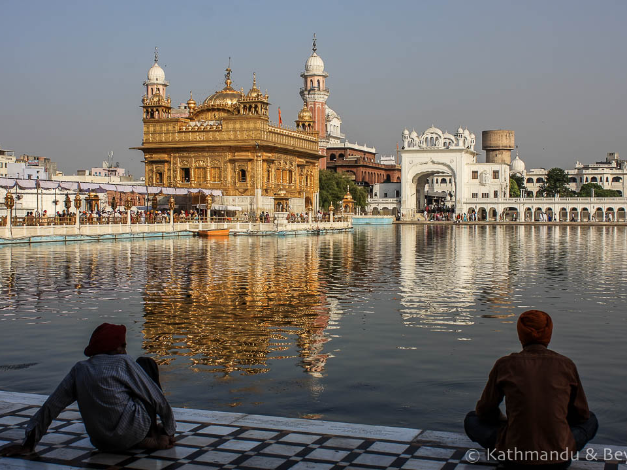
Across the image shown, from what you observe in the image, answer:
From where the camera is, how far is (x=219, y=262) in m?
24.6

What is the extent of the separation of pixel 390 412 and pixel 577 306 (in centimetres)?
837

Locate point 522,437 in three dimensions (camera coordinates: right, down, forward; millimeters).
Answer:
(1366, 1328, 4875)

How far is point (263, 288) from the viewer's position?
1685cm

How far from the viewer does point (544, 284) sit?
18.2 metres

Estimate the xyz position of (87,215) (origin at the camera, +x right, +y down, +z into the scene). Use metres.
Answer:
(-13.30, -1.17, 43.96)

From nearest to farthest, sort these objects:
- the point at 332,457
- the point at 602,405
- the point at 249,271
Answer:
1. the point at 332,457
2. the point at 602,405
3. the point at 249,271

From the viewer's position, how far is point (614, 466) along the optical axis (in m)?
5.15

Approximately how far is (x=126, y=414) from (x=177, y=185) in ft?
193

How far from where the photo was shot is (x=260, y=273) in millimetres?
20576

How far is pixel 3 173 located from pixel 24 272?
191ft

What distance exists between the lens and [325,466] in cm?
523

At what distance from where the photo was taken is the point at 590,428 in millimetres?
5097

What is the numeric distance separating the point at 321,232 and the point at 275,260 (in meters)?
30.7

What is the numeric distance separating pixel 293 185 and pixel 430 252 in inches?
1364

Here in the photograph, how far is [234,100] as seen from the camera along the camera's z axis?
63780 mm

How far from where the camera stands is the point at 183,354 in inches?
381

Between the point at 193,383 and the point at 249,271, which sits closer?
the point at 193,383

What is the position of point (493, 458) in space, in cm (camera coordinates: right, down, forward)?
(126, 156, 521)

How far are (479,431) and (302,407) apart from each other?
2447mm

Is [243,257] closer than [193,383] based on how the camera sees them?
No

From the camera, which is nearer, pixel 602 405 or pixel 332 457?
pixel 332 457

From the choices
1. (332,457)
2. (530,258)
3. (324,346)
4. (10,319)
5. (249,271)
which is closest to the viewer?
(332,457)
